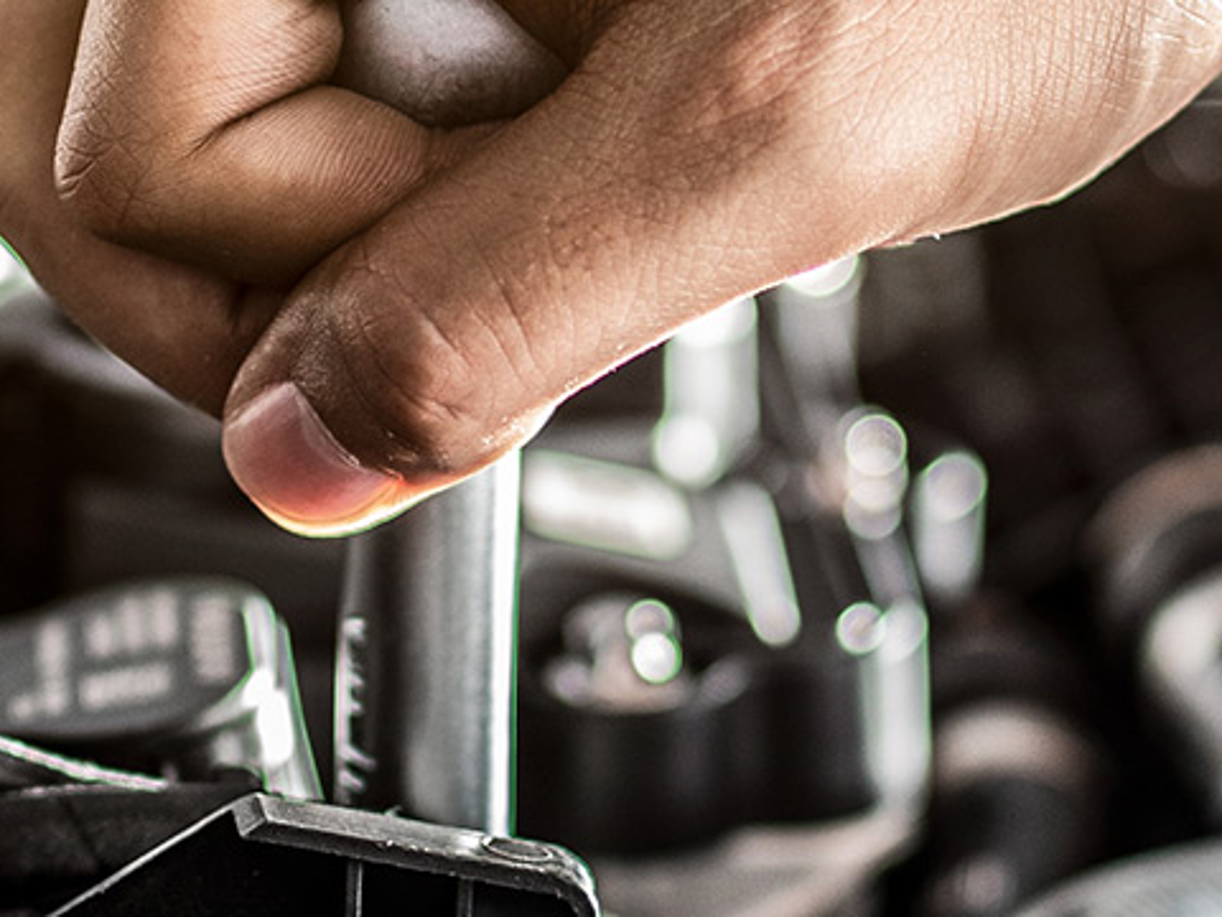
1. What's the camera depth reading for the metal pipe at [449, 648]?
352 mm, roughly.
